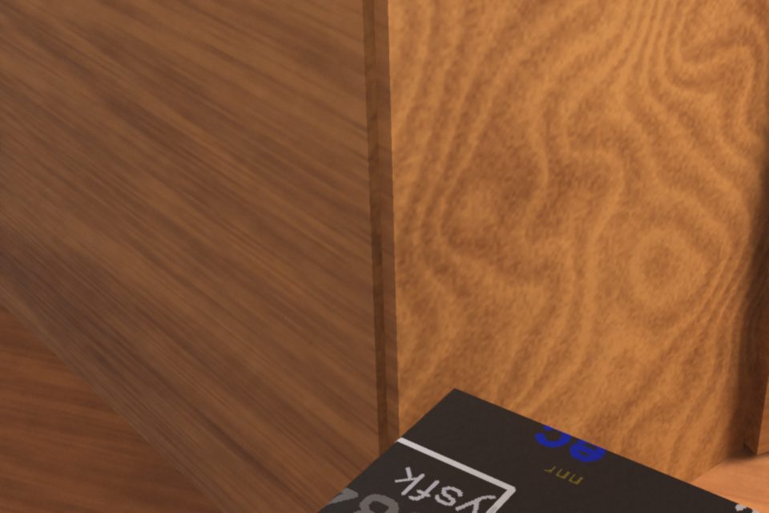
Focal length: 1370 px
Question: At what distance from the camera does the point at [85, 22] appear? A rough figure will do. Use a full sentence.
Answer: The distance between the lens and the point at [85, 22] is 18in.

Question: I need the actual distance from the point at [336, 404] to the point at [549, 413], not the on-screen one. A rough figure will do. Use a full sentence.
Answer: The direct distance between the point at [336, 404] and the point at [549, 413] works out to 3in.

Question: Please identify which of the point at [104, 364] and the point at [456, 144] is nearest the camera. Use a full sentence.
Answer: Of the point at [104, 364] and the point at [456, 144], the lower depth value goes to the point at [456, 144].

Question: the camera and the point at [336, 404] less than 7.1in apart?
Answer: nope

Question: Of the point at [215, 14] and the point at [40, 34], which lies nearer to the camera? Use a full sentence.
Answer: Of the two, the point at [215, 14] and the point at [40, 34], the one nearest the camera is the point at [215, 14].

